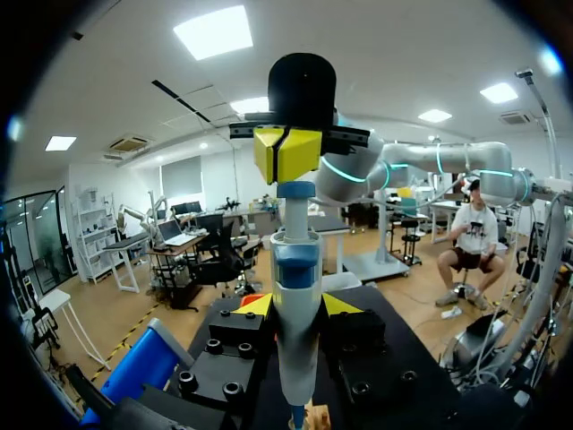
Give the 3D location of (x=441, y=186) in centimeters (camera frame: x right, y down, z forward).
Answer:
(398.4, -101.9, 399.5)

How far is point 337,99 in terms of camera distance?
265.3 centimetres

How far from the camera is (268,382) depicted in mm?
346

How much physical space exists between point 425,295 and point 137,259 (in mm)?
5578

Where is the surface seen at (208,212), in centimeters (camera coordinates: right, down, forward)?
(-233.7, -30.4, 471.1)

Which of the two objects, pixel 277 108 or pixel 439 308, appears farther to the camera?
pixel 439 308

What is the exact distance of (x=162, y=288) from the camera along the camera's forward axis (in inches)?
87.37

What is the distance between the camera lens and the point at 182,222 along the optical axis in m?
4.481

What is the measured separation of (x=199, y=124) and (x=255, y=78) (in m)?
1.751

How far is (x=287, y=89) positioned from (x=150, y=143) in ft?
14.984

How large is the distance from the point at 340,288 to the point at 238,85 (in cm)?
273.3

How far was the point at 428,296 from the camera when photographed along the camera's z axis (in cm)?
158.7

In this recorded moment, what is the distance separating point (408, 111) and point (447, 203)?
6.448 feet

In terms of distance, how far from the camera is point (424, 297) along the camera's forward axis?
1.575m

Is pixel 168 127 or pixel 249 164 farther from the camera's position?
pixel 249 164

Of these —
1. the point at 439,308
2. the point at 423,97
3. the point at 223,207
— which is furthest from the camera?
the point at 223,207

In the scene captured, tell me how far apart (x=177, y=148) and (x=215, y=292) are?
349.6 centimetres

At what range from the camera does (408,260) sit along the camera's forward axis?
2.449 metres

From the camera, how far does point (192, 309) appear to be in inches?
70.21

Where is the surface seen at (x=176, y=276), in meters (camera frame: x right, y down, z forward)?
(-1.559, 0.686, 2.082)

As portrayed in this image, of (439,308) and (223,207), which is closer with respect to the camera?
(439,308)

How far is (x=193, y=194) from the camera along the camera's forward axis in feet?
16.903

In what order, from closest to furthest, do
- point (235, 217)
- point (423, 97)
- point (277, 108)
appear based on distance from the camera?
point (277, 108), point (423, 97), point (235, 217)
